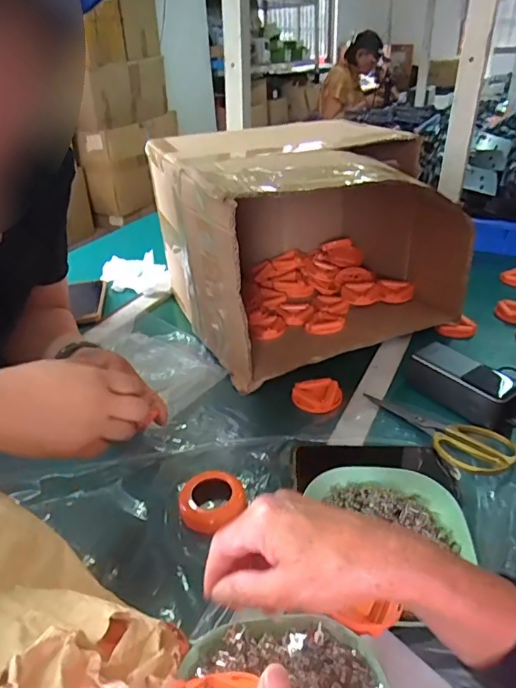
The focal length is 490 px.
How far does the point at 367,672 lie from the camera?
329 millimetres

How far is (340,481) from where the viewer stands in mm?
480

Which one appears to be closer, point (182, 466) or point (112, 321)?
point (182, 466)

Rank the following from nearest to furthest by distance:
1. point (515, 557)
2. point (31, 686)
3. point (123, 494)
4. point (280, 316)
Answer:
point (31, 686) < point (515, 557) < point (123, 494) < point (280, 316)

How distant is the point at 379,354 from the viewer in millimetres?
722

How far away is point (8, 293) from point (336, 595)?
571 mm

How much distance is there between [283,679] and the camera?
0.216m

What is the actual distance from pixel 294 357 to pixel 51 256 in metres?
0.374

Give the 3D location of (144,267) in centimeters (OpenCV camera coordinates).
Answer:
(-23.2, -15.7, 100.0)

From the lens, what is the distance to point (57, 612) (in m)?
0.291

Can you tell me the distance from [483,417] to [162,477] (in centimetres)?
37.6

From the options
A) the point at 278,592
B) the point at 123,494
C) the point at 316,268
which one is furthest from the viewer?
the point at 316,268

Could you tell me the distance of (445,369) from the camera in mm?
604

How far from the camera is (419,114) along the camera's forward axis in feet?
8.082

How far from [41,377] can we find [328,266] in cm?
66.1

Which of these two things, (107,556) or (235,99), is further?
(235,99)

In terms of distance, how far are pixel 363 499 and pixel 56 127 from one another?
519 millimetres

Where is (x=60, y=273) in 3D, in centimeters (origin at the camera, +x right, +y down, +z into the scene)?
(-29.3, -10.5, 72.6)

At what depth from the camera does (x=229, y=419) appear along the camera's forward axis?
0.619 metres

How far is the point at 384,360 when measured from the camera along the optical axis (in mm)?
714

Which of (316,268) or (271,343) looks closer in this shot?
(271,343)

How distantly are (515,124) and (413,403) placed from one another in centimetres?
127.1

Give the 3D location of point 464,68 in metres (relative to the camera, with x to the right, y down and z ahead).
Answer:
(0.369, -0.492, 0.873)
